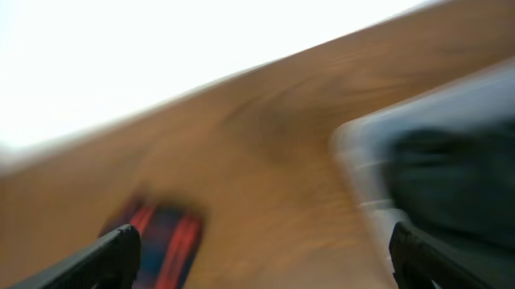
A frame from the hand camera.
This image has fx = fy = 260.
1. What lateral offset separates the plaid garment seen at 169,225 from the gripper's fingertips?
left: 5.5 inches
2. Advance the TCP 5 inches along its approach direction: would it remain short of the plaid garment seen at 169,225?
yes
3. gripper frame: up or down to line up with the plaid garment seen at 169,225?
down
